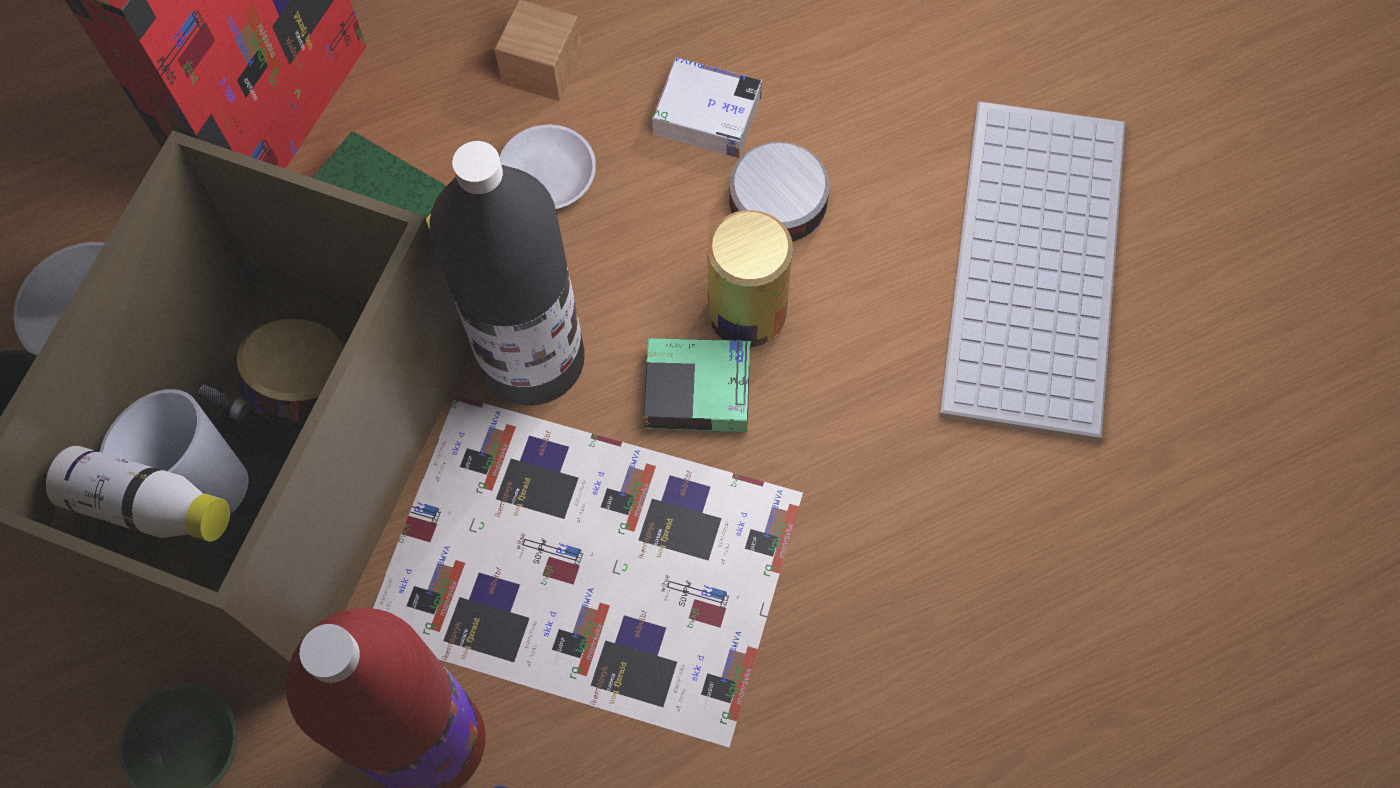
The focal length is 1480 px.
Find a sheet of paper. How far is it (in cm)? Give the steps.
Pixel: (591, 568)
Opposite edges: (408, 516), (765, 619)
Size in pixels = √((765 − 408)² + (619 − 516)²) = 372 px
Actual size ≈ 29.6 cm
Distance = focal length × actual size ÷ size in pixels = 1480 × 29.6 ÷ 372 = 117.8 cm
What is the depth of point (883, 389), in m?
1.220
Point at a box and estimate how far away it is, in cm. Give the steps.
Pixel: (697, 385)
Opposite edges: (645, 383), (748, 386)
Size in pixels = √((748 − 645)² + (386 − 383)²) = 103 px
Actual size ≈ 8.3 cm
Distance = focal length × actual size ÷ size in pixels = 1480 × 8.3 ÷ 103 = 119.3 cm
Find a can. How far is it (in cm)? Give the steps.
Pixel: (748, 276)
Opposite edges: (707, 278), (789, 278)
Size in pixels = 789 − 707 = 82 px
Actual size ≈ 6.3 cm
Distance = focal length × actual size ÷ size in pixels = 1480 × 6.3 ÷ 82 = 113.7 cm
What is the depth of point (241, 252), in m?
1.207
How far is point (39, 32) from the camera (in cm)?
136.3
